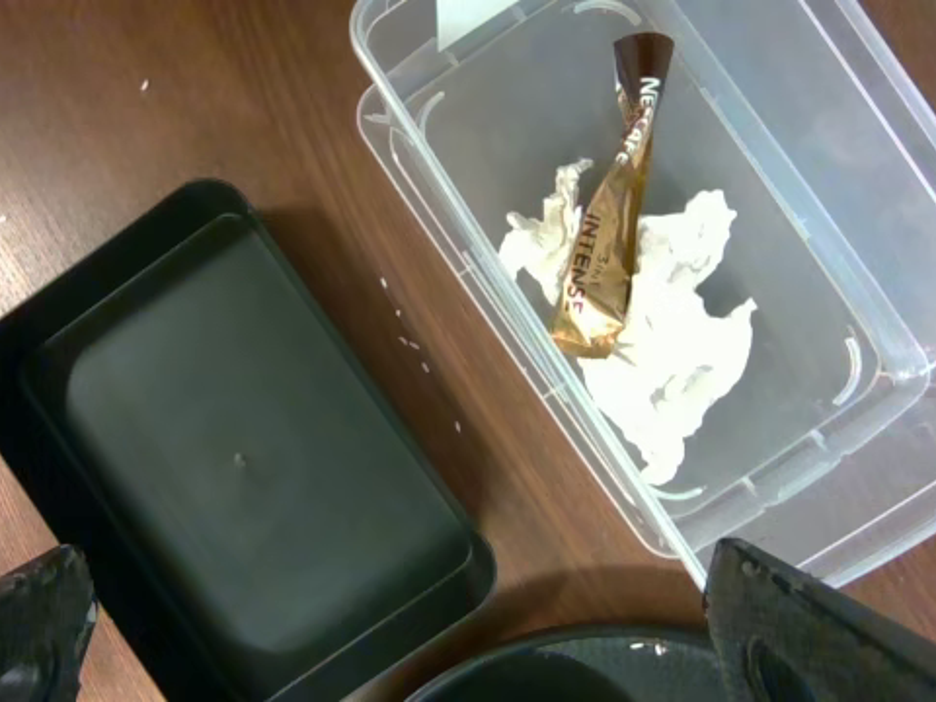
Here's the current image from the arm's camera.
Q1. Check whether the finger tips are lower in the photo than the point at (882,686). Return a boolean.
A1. false

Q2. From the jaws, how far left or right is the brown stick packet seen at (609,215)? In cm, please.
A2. right: 10.8 cm

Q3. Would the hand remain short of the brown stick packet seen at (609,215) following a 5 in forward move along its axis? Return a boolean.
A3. true

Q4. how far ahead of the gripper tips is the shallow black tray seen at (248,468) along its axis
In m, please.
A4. about 0.231 m

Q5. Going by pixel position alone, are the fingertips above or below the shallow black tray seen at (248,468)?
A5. below

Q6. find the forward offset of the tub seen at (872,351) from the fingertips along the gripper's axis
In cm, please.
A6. about 25.1 cm

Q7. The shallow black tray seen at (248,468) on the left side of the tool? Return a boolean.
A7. true

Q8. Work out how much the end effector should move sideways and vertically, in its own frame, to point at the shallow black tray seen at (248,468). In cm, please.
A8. left: 9.1 cm, then down: 15.1 cm

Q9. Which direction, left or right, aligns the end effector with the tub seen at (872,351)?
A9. right

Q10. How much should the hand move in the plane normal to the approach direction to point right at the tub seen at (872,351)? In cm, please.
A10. right: 26.6 cm, then down: 8.5 cm

